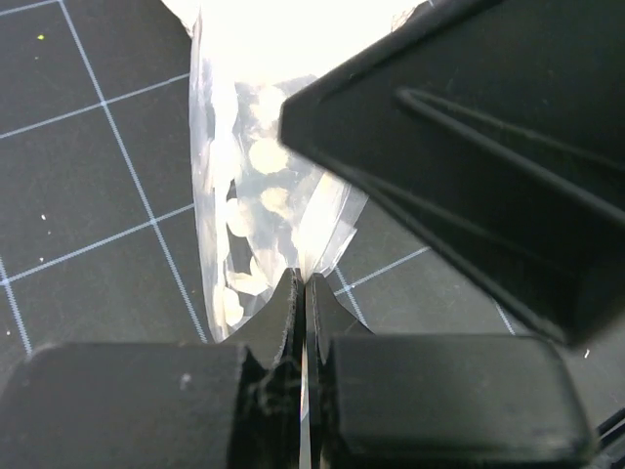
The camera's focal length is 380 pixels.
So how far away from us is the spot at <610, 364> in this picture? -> 301 mm or so.
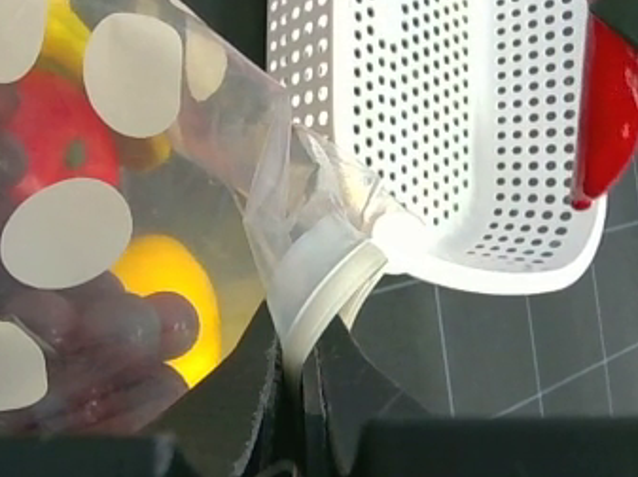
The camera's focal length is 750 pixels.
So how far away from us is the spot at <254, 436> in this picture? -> 80 mm or so.
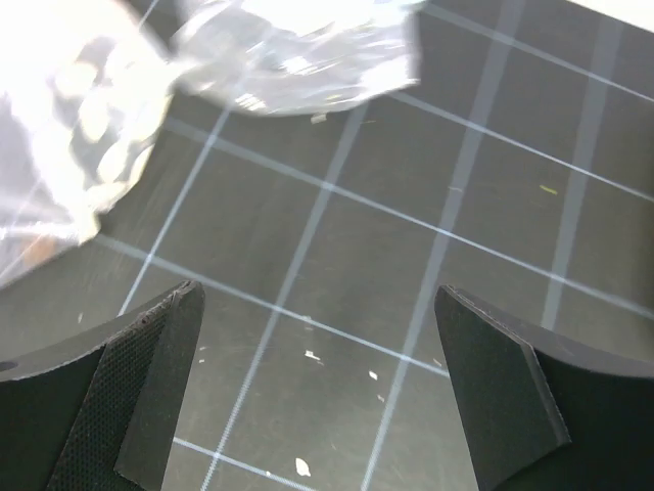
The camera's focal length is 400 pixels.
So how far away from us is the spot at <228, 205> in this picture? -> 318 mm or so.
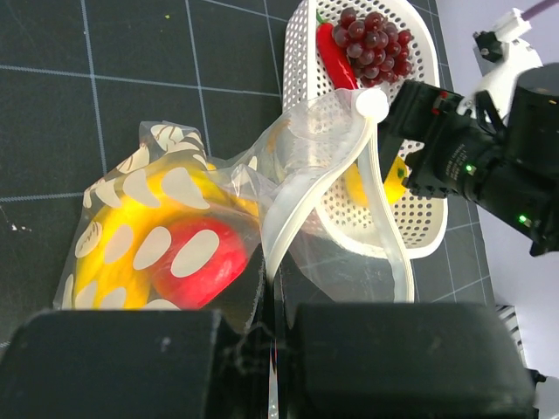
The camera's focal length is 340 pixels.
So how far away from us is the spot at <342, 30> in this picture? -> 430 mm or so.
